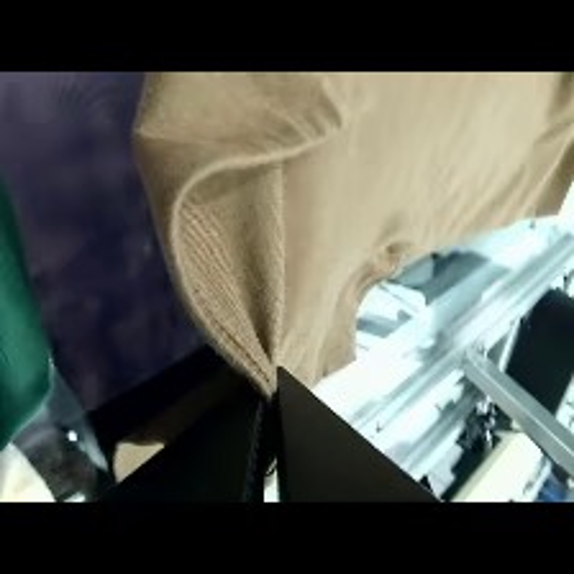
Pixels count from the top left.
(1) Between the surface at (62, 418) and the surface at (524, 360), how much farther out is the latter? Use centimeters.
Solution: 45.2 cm behind.
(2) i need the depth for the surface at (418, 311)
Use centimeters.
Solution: Depth: 48.7 cm.
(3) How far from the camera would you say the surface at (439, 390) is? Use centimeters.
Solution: Close to 58.6 cm.
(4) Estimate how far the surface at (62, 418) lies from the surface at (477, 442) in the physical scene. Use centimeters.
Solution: Close to 67.4 cm.
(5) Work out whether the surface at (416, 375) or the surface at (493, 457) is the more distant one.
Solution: The surface at (493, 457) is the farther one.
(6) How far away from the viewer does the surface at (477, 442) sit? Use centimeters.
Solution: Roughly 80.8 cm from the viewpoint.
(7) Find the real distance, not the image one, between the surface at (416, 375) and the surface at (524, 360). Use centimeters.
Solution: Roughly 22.3 cm.
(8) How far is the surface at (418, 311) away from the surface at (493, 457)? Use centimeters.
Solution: Roughly 51.3 cm.
